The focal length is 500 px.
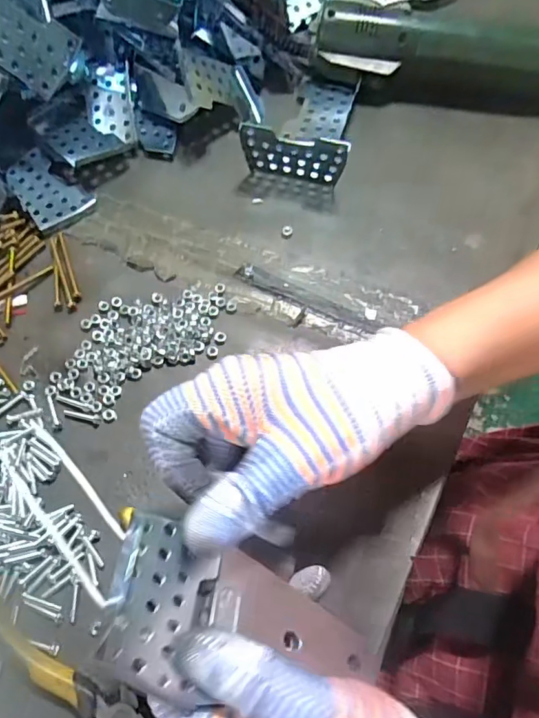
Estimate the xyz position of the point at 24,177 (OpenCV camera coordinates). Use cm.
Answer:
(-18.0, -12.7, 38.2)

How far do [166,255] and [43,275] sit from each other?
3.35 inches

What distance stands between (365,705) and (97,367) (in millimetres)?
237

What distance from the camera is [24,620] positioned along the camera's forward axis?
0.234 metres

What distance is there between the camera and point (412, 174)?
0.412 metres

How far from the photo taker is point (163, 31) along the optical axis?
0.400 metres

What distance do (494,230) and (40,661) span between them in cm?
39.2

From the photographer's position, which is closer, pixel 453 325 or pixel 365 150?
pixel 453 325

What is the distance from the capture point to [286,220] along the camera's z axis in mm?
383

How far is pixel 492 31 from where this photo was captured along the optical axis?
43.3cm

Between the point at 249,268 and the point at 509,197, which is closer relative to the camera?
the point at 249,268

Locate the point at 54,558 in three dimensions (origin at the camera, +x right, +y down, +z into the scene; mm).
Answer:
(-119, 110, 251)

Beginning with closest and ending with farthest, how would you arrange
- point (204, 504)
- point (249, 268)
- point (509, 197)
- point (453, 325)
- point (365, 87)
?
point (204, 504), point (453, 325), point (249, 268), point (509, 197), point (365, 87)

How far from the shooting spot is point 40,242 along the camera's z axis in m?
0.359

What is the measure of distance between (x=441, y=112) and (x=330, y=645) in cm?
40.1

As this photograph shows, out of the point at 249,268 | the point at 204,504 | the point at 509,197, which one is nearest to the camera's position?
the point at 204,504

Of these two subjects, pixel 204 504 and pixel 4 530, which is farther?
pixel 4 530

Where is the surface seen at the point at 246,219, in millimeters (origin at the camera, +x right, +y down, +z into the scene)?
(-19, -93, 382)

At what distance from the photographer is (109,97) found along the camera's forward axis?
1.334 feet

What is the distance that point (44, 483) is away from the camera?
272 millimetres

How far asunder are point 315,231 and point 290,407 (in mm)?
206

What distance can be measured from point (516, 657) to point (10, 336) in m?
0.365

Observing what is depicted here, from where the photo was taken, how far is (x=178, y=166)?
0.404m
